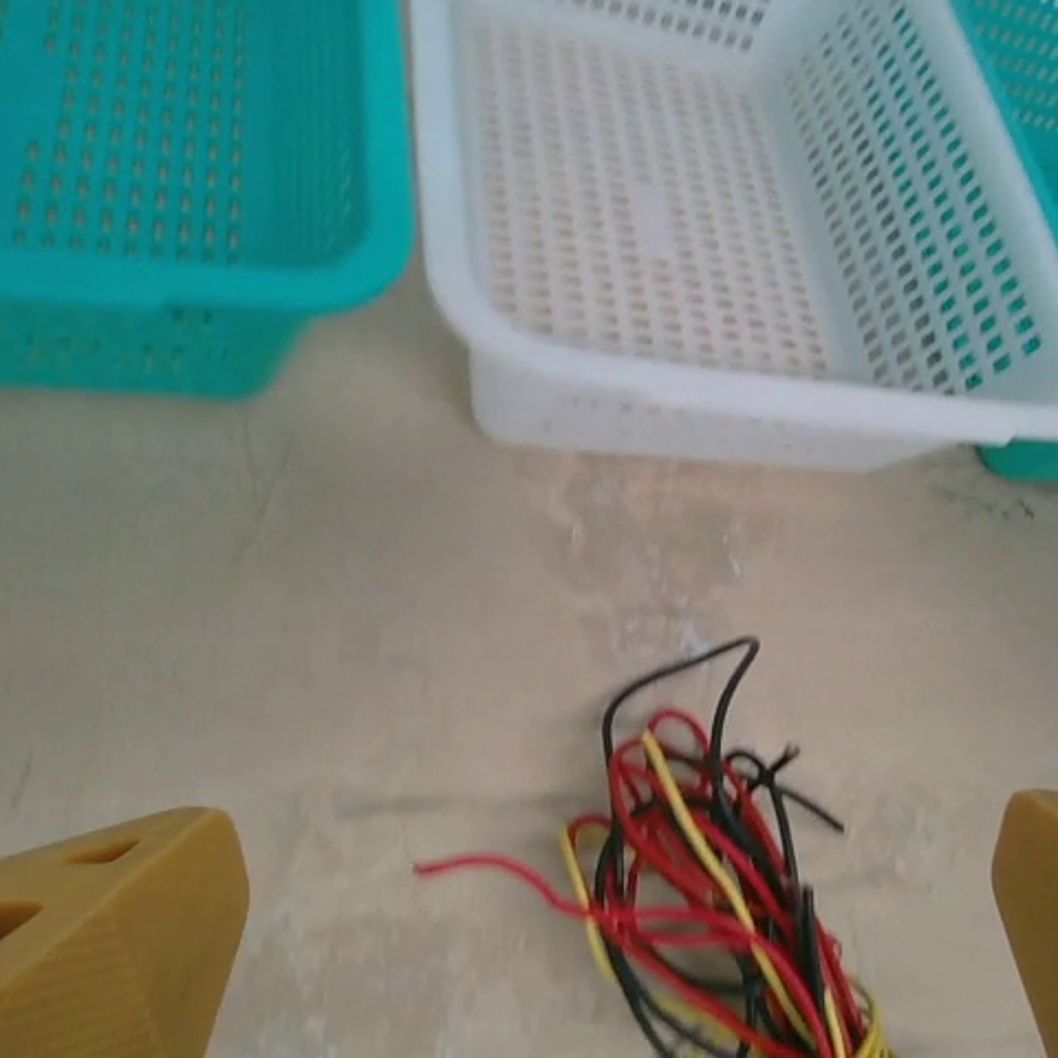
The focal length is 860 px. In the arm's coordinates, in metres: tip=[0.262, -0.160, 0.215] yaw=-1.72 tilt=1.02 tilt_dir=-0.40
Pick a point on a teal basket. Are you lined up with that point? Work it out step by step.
Teal basket: pixel (155, 181)
Going straight down, the gripper lands at: (362, 942)
Offset right in the image ≈ -0.122 m
Offset up in the image ≈ 0.268 m
Image right, in the arm's axes = (cos(yaw), sin(yaw)) = (cos(-1.72), sin(-1.72)) = (-0.149, -0.989)
Image up, in the arm's axes = (-sin(yaw), cos(yaw)) = (0.989, -0.149)
Move = offset right × image right + offset up × image up = -0.122 × (-0.149, -0.989) + 0.268 × (0.989, -0.149) = (0.283, 0.081) m
Target = tip + move = (0.262, -0.160) + (0.283, 0.081) = (0.545, -0.079) m
Distance to move = √(0.283² + 0.081²) = 0.294 m
Lined up (within 0.02 m)? 0.294 ≥ 0.02, so no
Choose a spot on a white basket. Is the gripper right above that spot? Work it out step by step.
White basket: pixel (737, 230)
Going straight down, the gripper lands at: (362, 942)
Offset right in the image ≈ 0.139 m
Offset up in the image ≈ 0.338 m
Image right, in the arm's axes = (cos(yaw), sin(yaw)) = (cos(-1.72), sin(-1.72)) = (-0.149, -0.989)
Image up, in the arm's axes = (-sin(yaw), cos(yaw)) = (0.989, -0.149)
Move = offset right × image right + offset up × image up = 0.139 × (-0.149, -0.989) + 0.338 × (0.989, -0.149) = (0.314, -0.188) m
Target = tip + move = (0.262, -0.160) + (0.314, -0.188) = (0.576, -0.348) m
Distance to move = √(0.314² + (-0.188)²) = 0.366 m
Lined up (within 0.02 m)? 0.366 ≥ 0.02, so no
